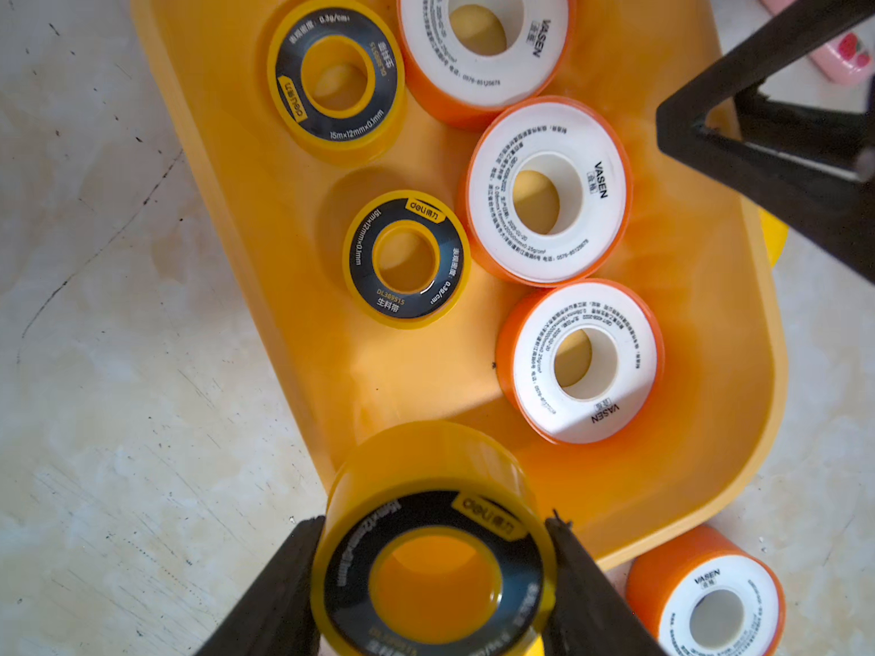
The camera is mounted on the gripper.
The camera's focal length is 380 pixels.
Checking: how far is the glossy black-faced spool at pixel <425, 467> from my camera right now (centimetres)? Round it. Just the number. 7
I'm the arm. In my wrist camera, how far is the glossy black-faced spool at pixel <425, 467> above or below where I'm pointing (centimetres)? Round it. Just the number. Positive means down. -3
